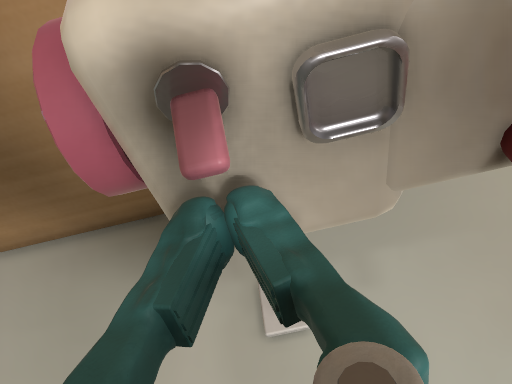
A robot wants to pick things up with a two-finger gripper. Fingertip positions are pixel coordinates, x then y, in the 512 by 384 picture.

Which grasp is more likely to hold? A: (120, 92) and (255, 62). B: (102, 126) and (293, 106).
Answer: B

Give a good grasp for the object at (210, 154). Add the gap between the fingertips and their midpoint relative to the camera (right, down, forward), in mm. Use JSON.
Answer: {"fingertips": [[137, 130], [261, 107]], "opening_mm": 37, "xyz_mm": [-16, -21, 109]}

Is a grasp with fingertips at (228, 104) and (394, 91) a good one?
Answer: No

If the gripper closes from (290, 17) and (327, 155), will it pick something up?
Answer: Yes

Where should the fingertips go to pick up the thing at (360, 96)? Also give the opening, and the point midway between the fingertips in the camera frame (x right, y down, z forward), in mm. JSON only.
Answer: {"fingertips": [[256, 104], [440, 67]], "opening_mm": 55, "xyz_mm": [27, -32, 111]}

